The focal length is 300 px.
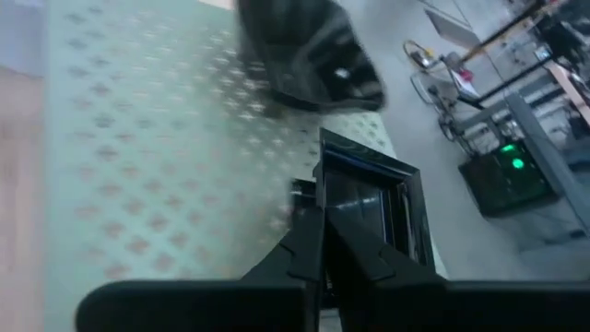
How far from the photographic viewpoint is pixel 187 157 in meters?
0.14

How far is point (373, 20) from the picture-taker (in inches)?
104.94

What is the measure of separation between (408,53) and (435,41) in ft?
2.49

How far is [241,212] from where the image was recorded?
144 millimetres

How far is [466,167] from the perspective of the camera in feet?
7.47

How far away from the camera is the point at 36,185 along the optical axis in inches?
8.54

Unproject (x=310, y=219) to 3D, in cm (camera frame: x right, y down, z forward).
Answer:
(0.4, 1.5, 9.1)

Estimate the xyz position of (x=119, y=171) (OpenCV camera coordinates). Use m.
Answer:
(-0.073, 0.001, 0.123)

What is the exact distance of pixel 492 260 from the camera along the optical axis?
6.411 feet

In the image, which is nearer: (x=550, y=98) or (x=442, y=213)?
(x=442, y=213)

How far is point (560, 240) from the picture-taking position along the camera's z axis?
2.21 meters

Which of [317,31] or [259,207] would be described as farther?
[317,31]

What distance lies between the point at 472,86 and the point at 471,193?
115.6 centimetres

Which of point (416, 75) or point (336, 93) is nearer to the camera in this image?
point (336, 93)

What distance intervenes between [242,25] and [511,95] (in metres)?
2.75

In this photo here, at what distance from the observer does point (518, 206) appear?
80.67 inches

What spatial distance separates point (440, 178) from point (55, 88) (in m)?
2.23

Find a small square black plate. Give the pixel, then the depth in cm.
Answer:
(369,203), 14.0 cm
